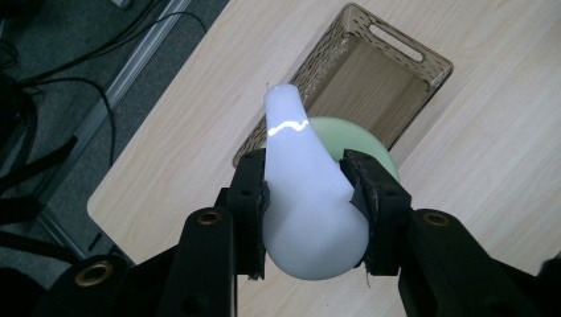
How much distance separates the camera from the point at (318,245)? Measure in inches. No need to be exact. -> 3 inches
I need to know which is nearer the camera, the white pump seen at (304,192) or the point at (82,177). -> the white pump seen at (304,192)
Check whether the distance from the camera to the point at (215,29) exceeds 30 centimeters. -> yes
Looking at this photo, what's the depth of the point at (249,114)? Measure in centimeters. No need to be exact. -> 46 centimeters
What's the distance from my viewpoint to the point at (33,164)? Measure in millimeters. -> 1164 millimeters
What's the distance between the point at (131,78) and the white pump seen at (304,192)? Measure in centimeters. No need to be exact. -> 134 centimeters
